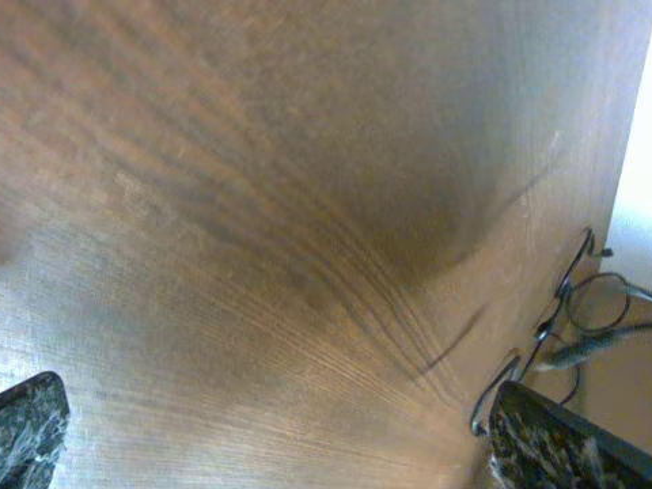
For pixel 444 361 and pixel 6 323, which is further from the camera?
pixel 444 361

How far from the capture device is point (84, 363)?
12.5 centimetres

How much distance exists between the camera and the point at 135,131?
109 millimetres

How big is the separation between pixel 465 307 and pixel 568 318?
647 millimetres

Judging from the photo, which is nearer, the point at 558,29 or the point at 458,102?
the point at 458,102

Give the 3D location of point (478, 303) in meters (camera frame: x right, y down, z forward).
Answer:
(0.133, 0.052, 0.400)

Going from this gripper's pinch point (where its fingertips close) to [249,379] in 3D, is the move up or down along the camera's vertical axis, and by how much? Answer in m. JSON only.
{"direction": "down", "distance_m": 0.025}

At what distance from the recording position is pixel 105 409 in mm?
137

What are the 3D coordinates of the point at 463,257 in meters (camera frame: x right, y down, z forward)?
(0.097, 0.009, 0.324)

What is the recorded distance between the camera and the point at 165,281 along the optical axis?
0.14 meters

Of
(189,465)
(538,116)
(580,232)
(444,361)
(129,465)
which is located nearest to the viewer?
(129,465)

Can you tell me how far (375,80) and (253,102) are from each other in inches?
2.37

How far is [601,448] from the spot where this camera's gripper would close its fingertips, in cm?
5.7

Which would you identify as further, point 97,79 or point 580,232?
point 580,232

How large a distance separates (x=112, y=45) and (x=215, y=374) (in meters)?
0.12

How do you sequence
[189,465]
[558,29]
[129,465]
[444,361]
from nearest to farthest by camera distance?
[129,465]
[189,465]
[558,29]
[444,361]

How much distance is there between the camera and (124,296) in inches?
4.95

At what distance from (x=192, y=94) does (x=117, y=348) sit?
8.0 cm

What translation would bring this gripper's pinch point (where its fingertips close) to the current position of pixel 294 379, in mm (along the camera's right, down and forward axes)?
(-7, 33, 122)

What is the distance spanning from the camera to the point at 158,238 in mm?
127

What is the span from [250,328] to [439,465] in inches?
19.32

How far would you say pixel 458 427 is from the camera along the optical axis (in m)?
0.55

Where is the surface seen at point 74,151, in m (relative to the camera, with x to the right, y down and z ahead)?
(-0.060, -0.022, 0.100)

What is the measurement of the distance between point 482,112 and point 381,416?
223 mm

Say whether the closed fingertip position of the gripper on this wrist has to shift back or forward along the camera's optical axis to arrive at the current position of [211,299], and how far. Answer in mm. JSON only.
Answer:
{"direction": "forward", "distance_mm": 59}

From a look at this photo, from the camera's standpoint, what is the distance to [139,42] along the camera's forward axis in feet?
0.33

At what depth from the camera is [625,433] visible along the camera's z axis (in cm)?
86.7
